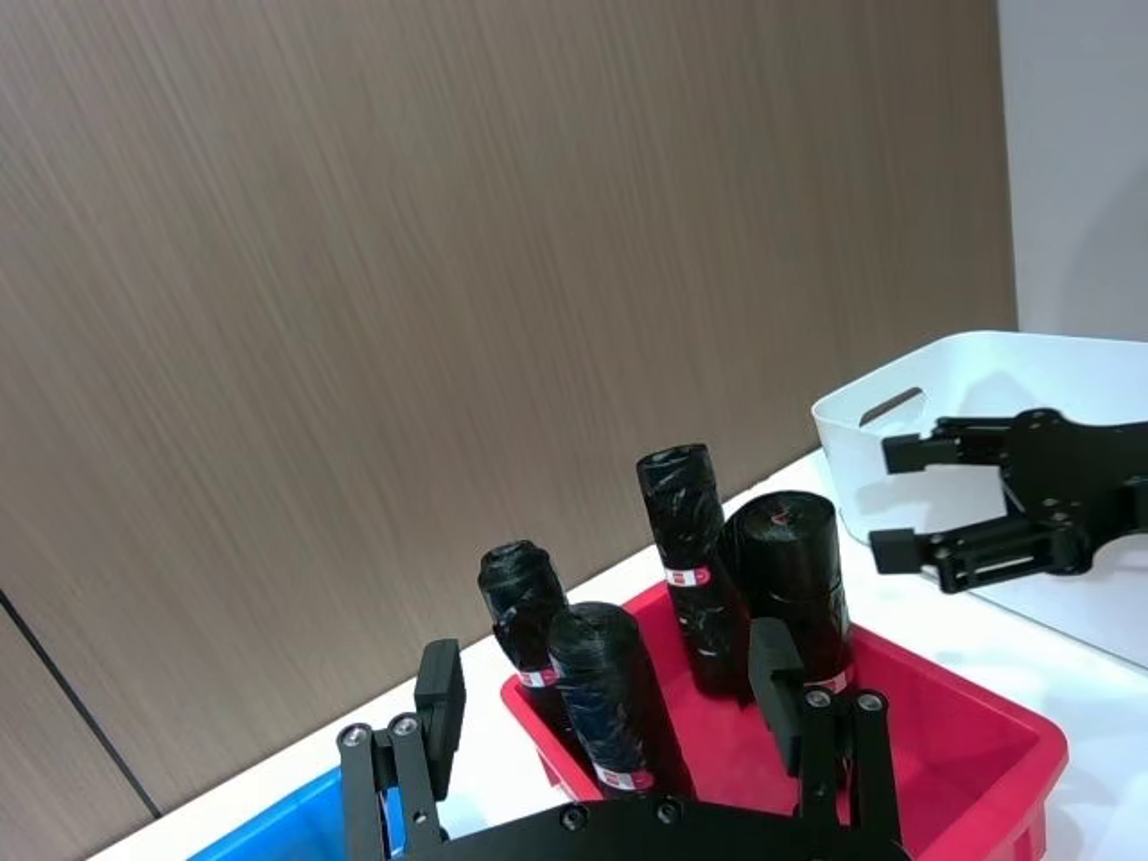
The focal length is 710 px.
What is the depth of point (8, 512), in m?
0.442
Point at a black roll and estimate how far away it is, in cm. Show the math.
Location: (607, 682)
Opposite edges: (571, 720), (658, 692)
Span in pixels = sqrt((658 - 571)**2 + (720 - 692)**2) = 91 px
Physical span ~ 4.0 cm
Depth = focal length * physical span / span in pixels = 710 * 4.0 / 91 = 31.2 cm
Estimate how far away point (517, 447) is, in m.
0.592
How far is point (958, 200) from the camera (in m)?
0.771
